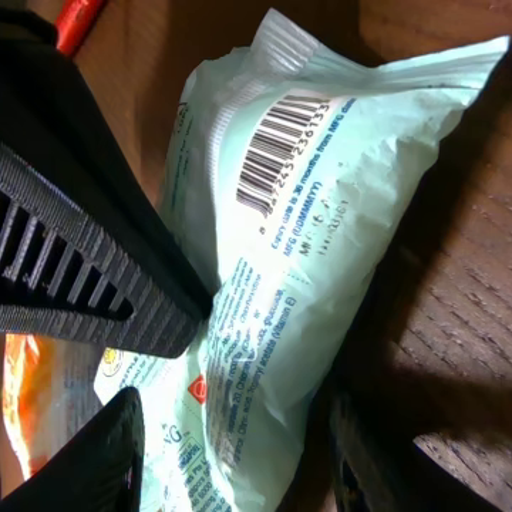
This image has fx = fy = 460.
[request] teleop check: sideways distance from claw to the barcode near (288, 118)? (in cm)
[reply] Maybe 1.1 cm right.
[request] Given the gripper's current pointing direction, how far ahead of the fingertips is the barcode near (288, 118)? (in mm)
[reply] 16 mm forward.
